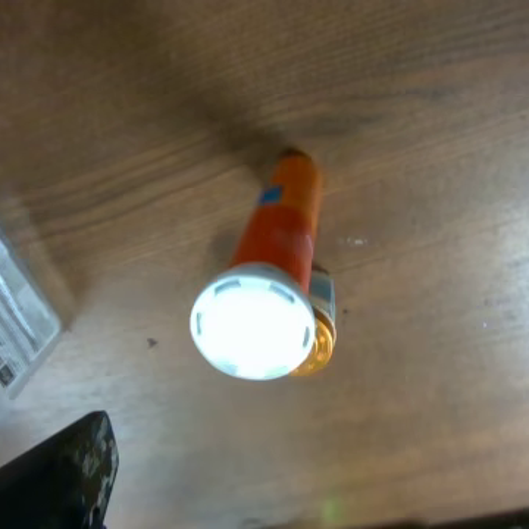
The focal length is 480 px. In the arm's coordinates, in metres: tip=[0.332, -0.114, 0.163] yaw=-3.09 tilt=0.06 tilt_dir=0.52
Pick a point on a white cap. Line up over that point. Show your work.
White cap: at (250, 313)
Spot straight below the gripper: (315, 333)
Gap right in the picture ≈ -0.017 m
Gap up in the picture ≈ 0.005 m
Picture right, in the arm's axes = (cos(yaw), sin(yaw)) = (cos(-3.09), sin(-3.09)) = (-0.999, -0.052)
Picture up, in the arm's axes = (-sin(yaw), cos(yaw)) = (0.052, -0.999)
Move = gap right × picture right + gap up × picture up = -0.017 × (-0.999, -0.052) + 0.005 × (0.052, -0.999) = (0.017, -0.004) m
Target = tip + move = (0.332, -0.114) + (0.017, -0.004) = (0.349, -0.118) m
Distance to move = √(0.017² + (-0.004)²) = 0.017 m
Already lined up (within 0.02 m)? 0.017 < 0.02, so yes
